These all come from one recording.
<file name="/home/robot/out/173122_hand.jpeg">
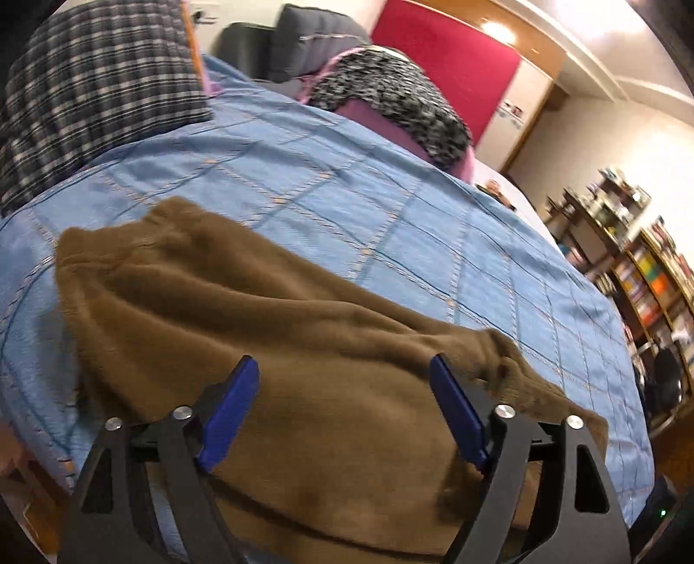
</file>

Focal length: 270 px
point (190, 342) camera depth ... 150 mm
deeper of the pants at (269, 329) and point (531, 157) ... point (531, 157)
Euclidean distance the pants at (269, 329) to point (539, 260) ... 672 mm
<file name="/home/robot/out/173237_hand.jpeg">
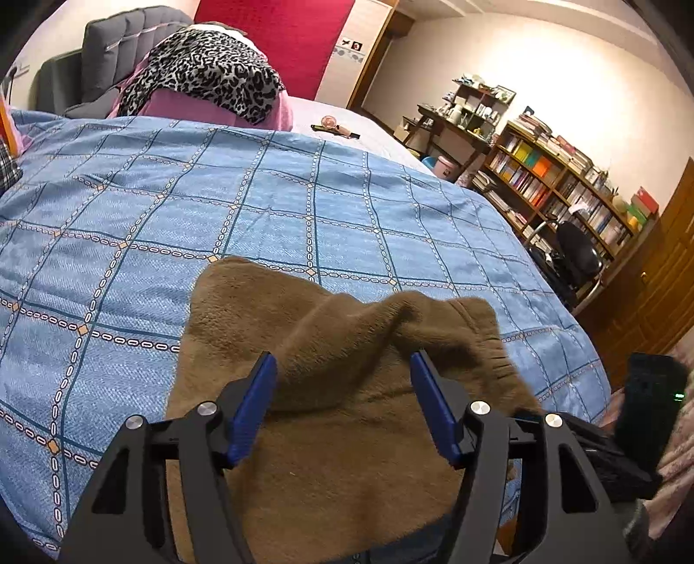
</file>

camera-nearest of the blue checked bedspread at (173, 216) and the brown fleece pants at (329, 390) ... the brown fleece pants
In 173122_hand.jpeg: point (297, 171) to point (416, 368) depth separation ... 177 mm
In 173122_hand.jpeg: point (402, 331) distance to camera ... 235 mm
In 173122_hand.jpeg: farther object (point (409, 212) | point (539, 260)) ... point (539, 260)
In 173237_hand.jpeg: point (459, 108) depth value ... 2397 mm
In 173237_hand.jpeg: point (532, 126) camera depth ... 1653 mm
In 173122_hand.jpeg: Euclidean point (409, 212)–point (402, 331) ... 285 mm
